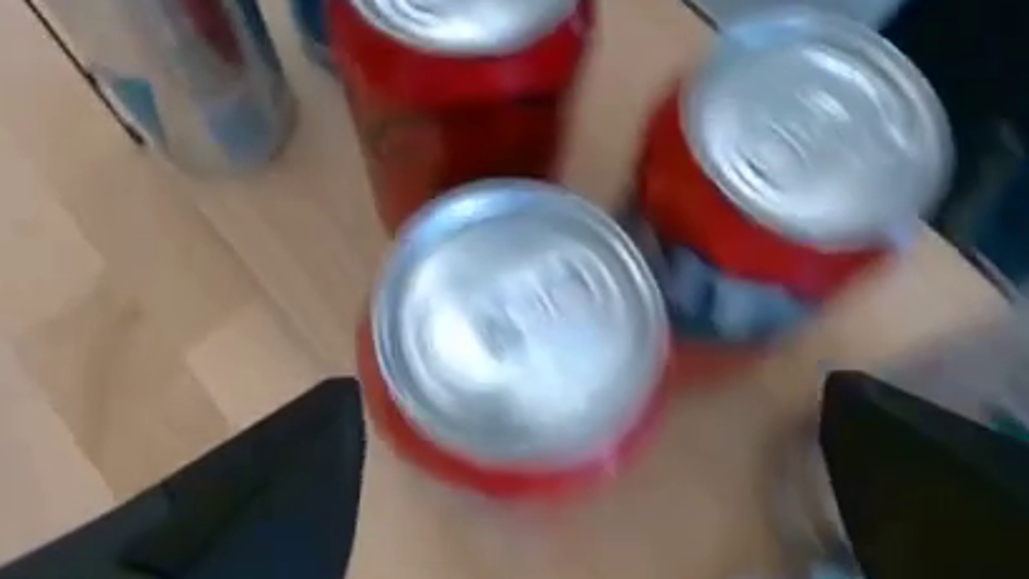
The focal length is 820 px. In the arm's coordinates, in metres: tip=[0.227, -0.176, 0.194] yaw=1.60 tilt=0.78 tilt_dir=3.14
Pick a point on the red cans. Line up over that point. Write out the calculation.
Red cans: pixel (517, 328)
Spot straight below the gripper: (568, 482)
Gap right in the picture ~ -0.009 m
Gap up in the picture ~ 0.026 m
Picture right, in the arm's axes = (cos(yaw), sin(yaw)) = (cos(1.60), sin(1.60)) = (-0.029, 1.000)
Picture up, in the arm's axes = (-sin(yaw), cos(yaw)) = (-1.000, -0.029)
Move = gap right * picture right + gap up * picture up = -0.009 * (-0.029, 1.000) + 0.026 * (-1.000, -0.029) = (-0.026, -0.010) m
New position = tip + move = (0.227, -0.176) + (-0.026, -0.010) = (0.201, -0.186) m
Length of the move = sqrt((-0.026)**2 + (-0.010)**2) = 0.028 m
Lined up before moving (within 0.02 m)? 0.028 >= 0.02, so no
